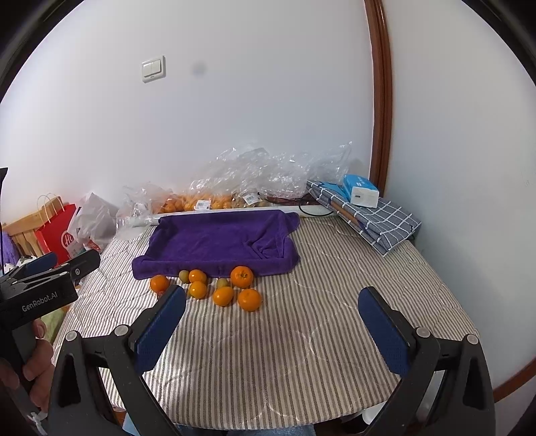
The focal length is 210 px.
Edge to edge, the oval orange fruit @ column 250, row 298 spans 4 centimeters.
Of the blue-white box and the oval orange fruit @ column 250, row 298, the one farther from the camera is the blue-white box.
The estimated depth of the grey checked cloth @ column 389, row 221 from the camera is 51 centimeters.
The straight-line distance between the oval orange fruit @ column 250, row 298 and the grey checked cloth @ column 389, row 221 is 43 centimeters.
